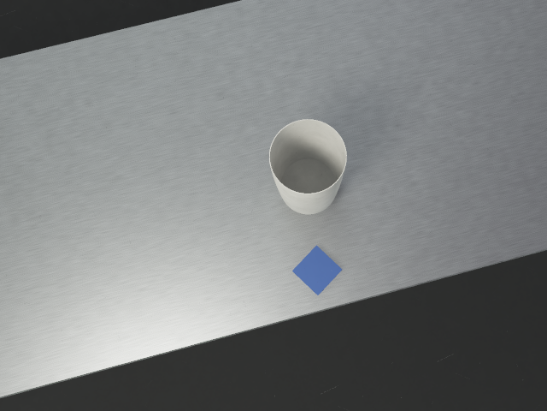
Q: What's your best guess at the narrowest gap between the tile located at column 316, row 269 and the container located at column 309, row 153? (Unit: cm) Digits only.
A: 6.2
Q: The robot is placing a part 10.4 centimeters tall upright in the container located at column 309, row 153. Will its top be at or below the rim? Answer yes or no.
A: yes
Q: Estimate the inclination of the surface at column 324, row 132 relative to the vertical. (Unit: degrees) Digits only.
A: 1
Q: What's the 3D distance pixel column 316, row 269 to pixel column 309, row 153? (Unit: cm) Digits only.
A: 22.3
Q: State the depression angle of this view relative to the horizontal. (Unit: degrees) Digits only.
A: 78
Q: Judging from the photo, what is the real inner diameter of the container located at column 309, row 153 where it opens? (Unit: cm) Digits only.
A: 12.5
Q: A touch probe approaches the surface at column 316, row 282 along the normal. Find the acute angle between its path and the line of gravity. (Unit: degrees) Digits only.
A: 0
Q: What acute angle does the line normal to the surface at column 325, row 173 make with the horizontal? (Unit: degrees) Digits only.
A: 89
